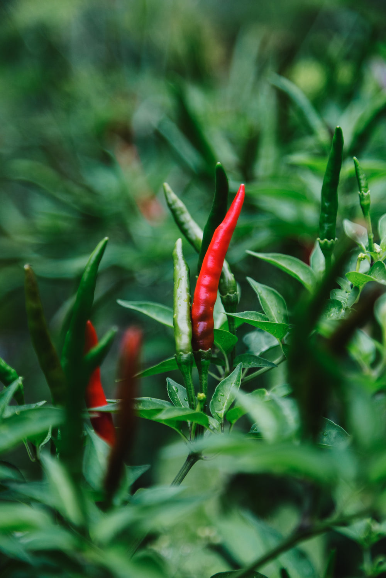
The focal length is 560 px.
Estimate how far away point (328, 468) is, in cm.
12.2
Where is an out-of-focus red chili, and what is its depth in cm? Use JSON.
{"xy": [98, 394], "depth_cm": 19.0}
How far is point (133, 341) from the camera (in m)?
0.134
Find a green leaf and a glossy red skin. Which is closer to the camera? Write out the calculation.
Green leaf: at (62, 490), depth ≈ 13.7 cm
Glossy red skin: at (212, 277), depth ≈ 18.5 cm
Comparison: 13.7 < 18.5
Closer to the camera: green leaf
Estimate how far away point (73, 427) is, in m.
0.136
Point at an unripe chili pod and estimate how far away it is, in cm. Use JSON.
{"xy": [182, 321], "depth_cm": 18.1}
